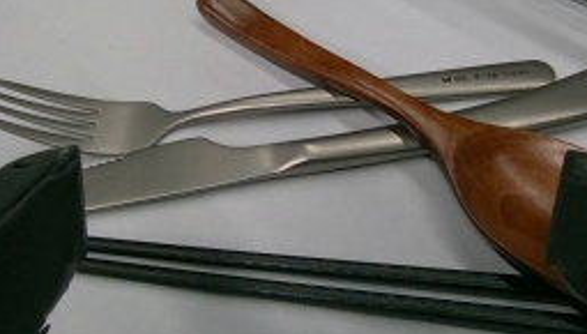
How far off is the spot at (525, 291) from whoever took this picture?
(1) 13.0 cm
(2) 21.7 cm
(1)
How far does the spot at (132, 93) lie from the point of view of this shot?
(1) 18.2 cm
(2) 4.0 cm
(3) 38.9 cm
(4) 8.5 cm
(1)
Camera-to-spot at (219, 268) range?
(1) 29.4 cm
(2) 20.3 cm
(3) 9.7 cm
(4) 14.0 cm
(4)
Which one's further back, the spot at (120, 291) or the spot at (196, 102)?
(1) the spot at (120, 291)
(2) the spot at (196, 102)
(2)
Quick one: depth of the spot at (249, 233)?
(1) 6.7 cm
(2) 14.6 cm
(2)
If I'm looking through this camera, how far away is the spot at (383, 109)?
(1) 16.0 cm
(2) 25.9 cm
(1)
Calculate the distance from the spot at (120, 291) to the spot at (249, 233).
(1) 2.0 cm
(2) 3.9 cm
(2)
